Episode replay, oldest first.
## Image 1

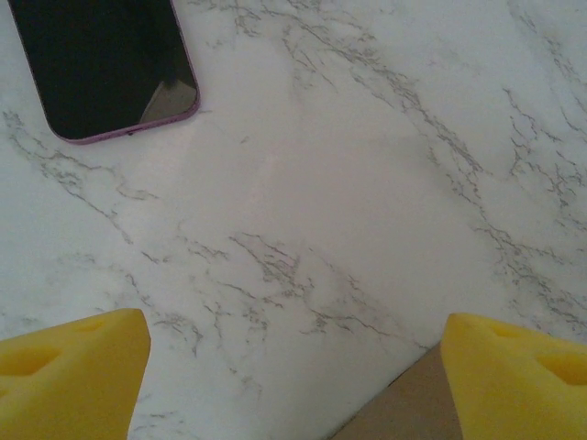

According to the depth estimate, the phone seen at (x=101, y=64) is 170 millimeters from the camera.
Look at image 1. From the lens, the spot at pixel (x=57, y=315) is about 167 millimeters away.
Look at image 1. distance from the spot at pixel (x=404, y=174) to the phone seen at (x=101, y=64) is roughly 165 millimeters
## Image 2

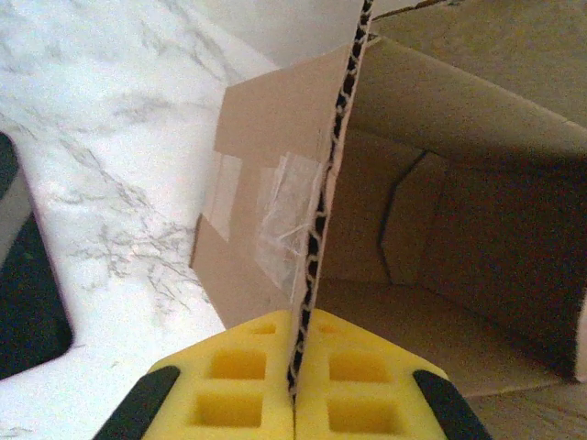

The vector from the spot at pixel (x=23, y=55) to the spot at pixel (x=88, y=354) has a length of 207 millimeters.
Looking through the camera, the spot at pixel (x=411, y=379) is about 61 millimeters away.
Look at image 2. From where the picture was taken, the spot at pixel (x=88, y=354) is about 230 millimeters away.
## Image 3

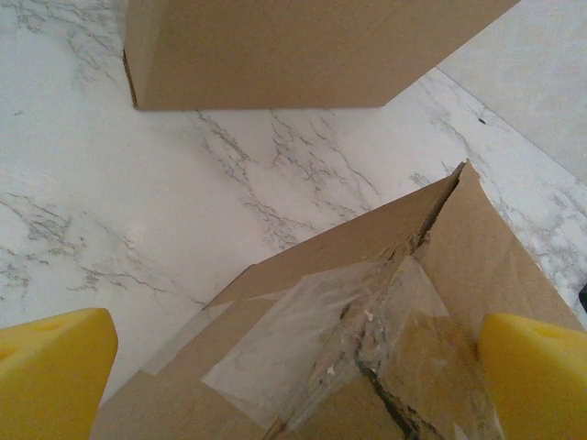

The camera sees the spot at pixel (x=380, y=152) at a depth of 332 millimeters.
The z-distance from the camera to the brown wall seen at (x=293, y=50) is 216 millimeters.
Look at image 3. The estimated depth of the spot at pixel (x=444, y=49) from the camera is 270 millimeters.
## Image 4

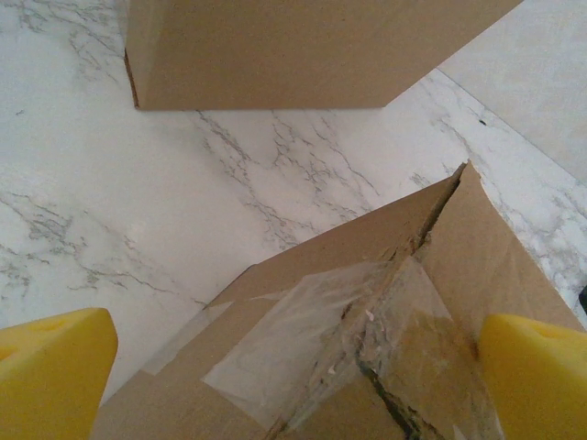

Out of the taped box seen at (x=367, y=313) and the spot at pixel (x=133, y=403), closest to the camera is the taped box seen at (x=367, y=313).
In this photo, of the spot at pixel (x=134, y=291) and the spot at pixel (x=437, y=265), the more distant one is the spot at pixel (x=134, y=291).
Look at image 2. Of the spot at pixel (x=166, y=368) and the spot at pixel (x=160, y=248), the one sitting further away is the spot at pixel (x=160, y=248).
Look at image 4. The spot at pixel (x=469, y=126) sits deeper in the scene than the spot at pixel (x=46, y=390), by 346 millimeters.
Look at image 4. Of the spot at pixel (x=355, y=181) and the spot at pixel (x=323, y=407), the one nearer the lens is the spot at pixel (x=323, y=407).
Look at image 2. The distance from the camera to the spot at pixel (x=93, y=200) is 247 millimeters.
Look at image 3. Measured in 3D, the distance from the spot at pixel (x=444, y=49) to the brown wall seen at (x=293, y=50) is 129 millimeters.
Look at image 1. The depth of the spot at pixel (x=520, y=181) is 215 millimeters.
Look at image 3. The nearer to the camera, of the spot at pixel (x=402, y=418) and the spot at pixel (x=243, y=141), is the spot at pixel (x=402, y=418).
